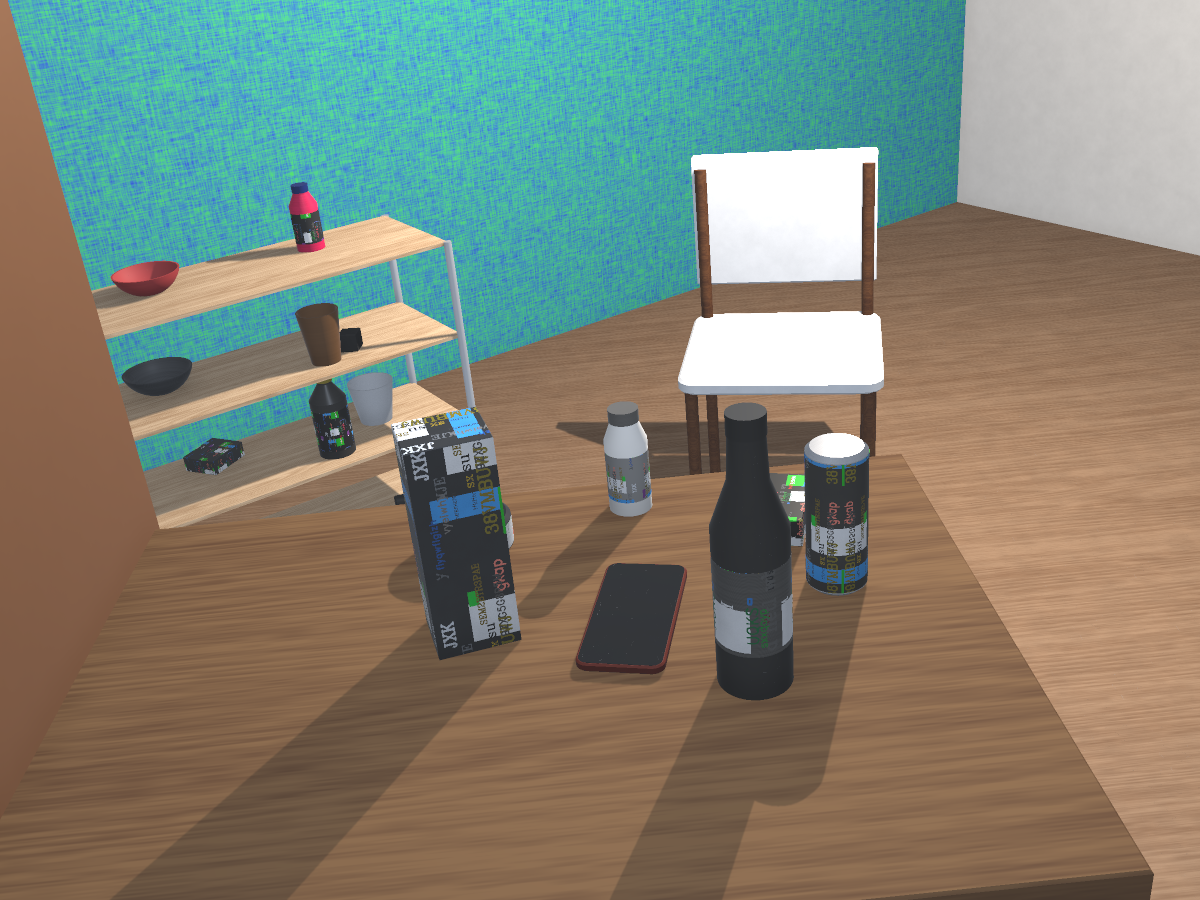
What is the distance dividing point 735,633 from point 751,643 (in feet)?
0.046

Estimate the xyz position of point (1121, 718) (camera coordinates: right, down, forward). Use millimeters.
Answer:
(960, 494, 2269)

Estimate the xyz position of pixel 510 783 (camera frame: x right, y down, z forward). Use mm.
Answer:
(-64, 240, 886)

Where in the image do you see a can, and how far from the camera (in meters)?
(836, 513), 1.019 meters

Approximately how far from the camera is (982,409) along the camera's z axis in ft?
11.313

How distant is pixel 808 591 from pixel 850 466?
132 millimetres

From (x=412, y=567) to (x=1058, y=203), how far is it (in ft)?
14.006

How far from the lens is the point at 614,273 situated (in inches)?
169.14

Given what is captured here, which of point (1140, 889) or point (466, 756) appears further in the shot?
point (466, 756)

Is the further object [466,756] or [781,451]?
[781,451]

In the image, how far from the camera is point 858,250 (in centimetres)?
286.1

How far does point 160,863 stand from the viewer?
845 mm

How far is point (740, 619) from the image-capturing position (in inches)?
35.98

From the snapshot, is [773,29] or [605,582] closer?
[605,582]

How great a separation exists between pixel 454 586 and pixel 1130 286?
3770 mm

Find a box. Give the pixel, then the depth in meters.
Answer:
(458, 530), 0.980 meters

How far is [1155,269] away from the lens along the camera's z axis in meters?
4.301

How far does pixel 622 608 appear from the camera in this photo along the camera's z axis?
3.467 ft

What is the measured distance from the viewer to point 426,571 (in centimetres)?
98.7
